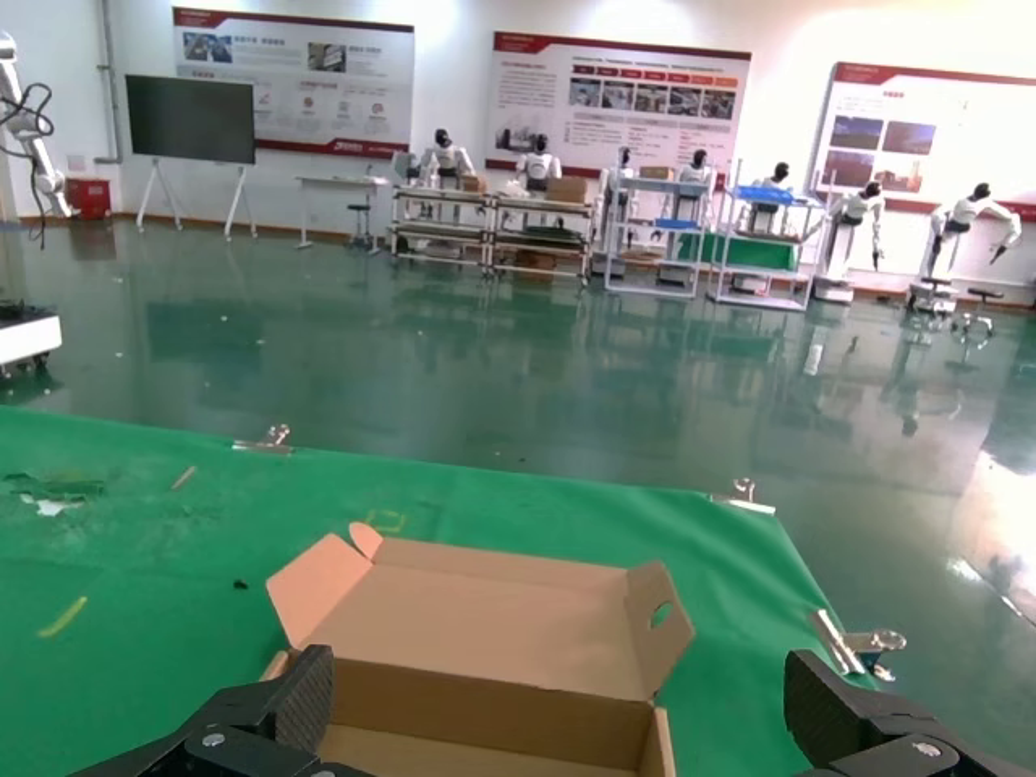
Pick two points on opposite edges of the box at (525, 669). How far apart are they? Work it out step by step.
Physical span ≈ 25.6 cm
Opposite edges: (287, 639), (662, 687)
Apparent span = sqrt((662 - 287)^2 + (687 - 639)^2) = 378 px
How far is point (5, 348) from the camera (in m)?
2.440
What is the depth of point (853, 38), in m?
5.093
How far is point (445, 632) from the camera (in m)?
0.491
